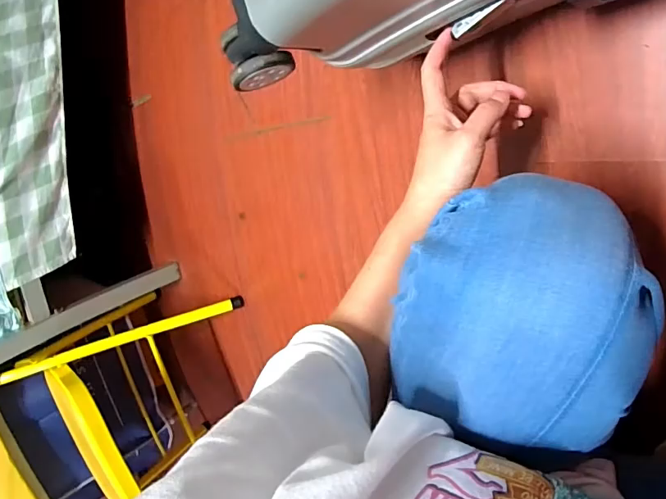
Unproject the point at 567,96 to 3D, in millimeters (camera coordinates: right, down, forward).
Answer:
(243, -169, 482)

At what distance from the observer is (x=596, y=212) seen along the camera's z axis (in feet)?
0.71

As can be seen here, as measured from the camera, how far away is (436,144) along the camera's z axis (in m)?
0.36

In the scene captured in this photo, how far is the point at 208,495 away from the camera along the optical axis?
19.7 centimetres

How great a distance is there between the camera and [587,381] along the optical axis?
0.721ft

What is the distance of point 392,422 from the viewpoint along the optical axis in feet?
0.76

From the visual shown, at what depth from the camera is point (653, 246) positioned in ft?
1.49

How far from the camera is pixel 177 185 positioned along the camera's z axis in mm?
1107

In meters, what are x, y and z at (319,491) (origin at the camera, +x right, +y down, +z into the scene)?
(-0.010, 0.092, 0.180)

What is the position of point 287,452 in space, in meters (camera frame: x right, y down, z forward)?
(-0.028, 0.103, 0.248)

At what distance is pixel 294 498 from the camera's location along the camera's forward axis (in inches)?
7.06

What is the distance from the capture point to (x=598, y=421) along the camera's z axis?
255mm
